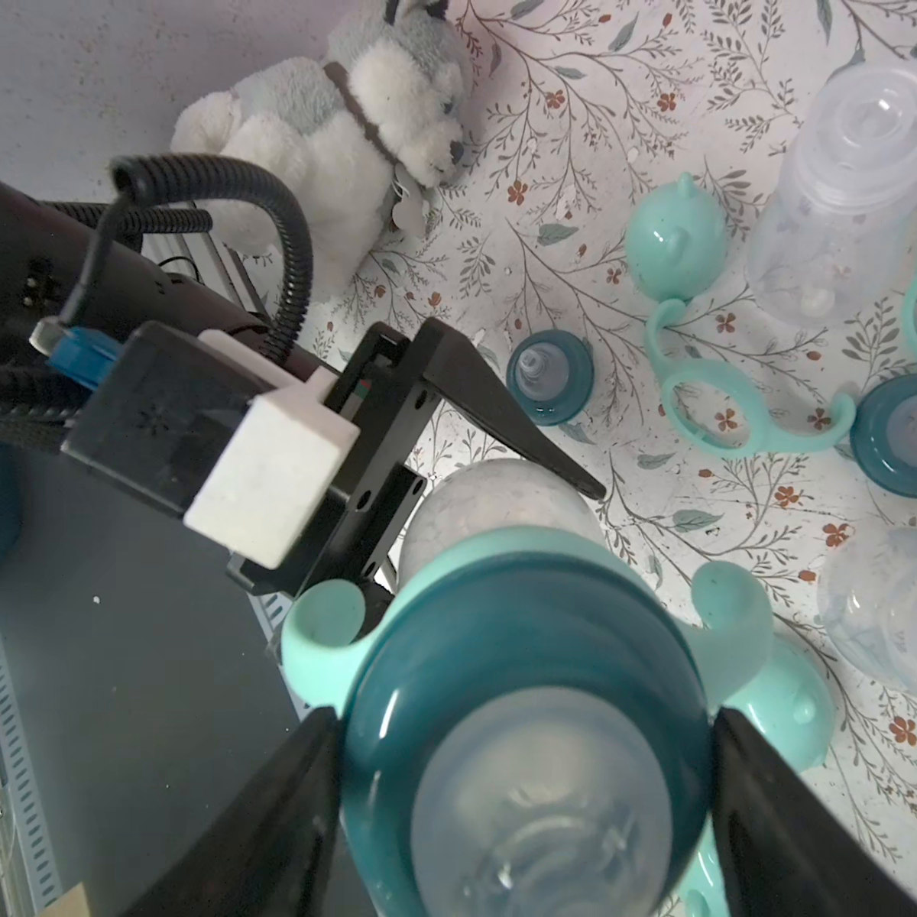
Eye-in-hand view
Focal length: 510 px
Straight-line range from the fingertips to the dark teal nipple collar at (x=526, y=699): 2.5 cm.
